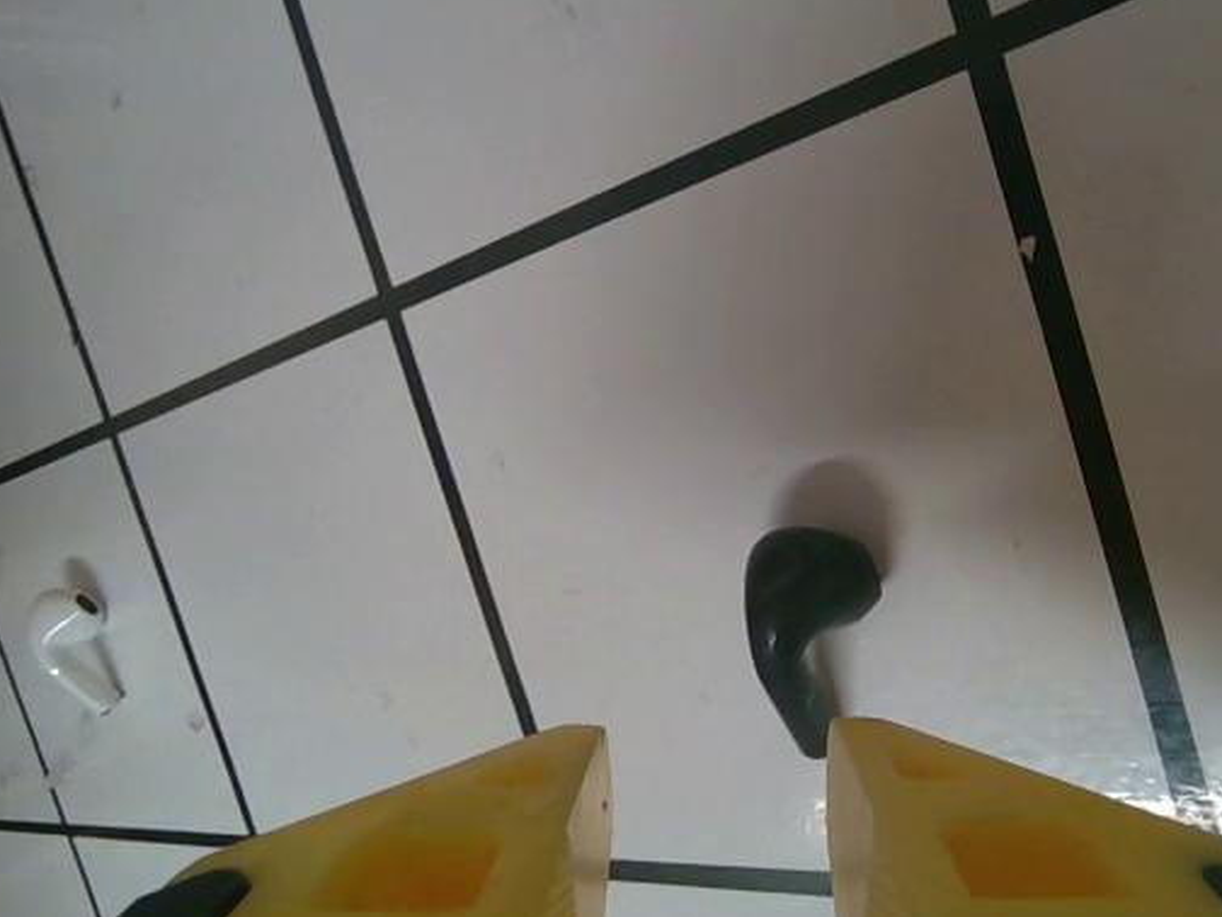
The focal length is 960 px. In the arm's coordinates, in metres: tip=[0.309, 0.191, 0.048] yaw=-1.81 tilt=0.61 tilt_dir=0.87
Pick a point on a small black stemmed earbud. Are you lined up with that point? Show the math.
Small black stemmed earbud: pixel (798, 600)
Going straight down, the gripper lands at: (867, 634)
Gap right in the image ~ -0.005 m
Gap up in the image ~ 0.008 m
Image right, in the arm's axes = (cos(yaw), sin(yaw)) = (cos(-1.81), sin(-1.81)) = (-0.237, -0.972)
Image up, in the arm's axes = (-sin(yaw), cos(yaw)) = (0.972, -0.237)
Move = gap right * image right + gap up * image up = -0.005 * (-0.237, -0.972) + 0.008 * (0.972, -0.237) = (0.009, 0.003) m
New position = tip + move = (0.309, 0.191) + (0.009, 0.003) = (0.318, 0.194) m
Distance to move = sqrt(0.009**2 + 0.003**2) = 0.009 m
Lined up (within 0.02 m)? 0.009 < 0.02, so yes
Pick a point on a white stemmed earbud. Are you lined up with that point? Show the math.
White stemmed earbud: pixel (76, 639)
Going straight down, the gripper lands at: (867, 634)
Gap right in the image ~ -0.199 m
Gap up in the image ~ -0.042 m
Image right, in the arm's axes = (cos(yaw), sin(yaw)) = (cos(-1.81), sin(-1.81)) = (-0.237, -0.972)
Image up, in the arm's axes = (-sin(yaw), cos(yaw)) = (0.972, -0.237)
Move = gap right * image right + gap up * image up = -0.199 * (-0.237, -0.972) + (-0.042) * (0.972, -0.237) = (0.006, 0.203) m
New position = tip + move = (0.309, 0.191) + (0.006, 0.203) = (0.315, 0.394) m
Distance to move = sqrt(0.006**2 + 0.203**2) = 0.203 m
Lined up (within 0.02 m)? 0.203 >= 0.02, so no
